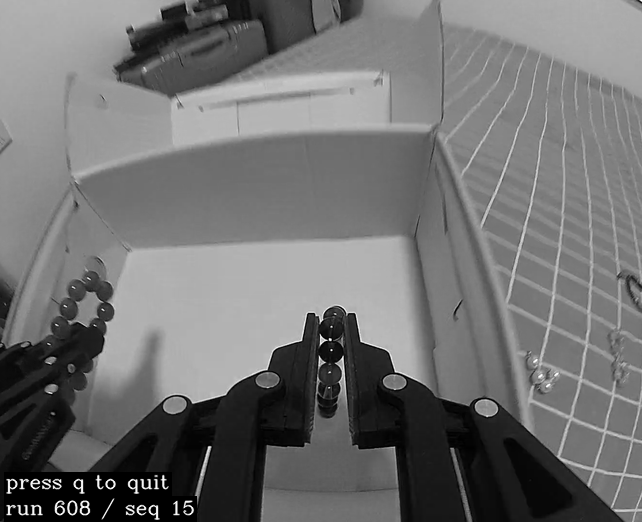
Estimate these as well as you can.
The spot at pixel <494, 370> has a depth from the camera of 0.109 m.
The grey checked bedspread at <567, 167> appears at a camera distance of 0.354 m.
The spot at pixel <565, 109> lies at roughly 0.484 m from the camera.
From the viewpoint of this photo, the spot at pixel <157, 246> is 0.300 m away.
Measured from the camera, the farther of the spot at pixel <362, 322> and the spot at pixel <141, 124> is the spot at pixel <141, 124>.
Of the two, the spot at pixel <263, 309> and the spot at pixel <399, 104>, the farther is the spot at pixel <399, 104>.
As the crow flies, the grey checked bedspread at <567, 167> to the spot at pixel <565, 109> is 0.329 m.
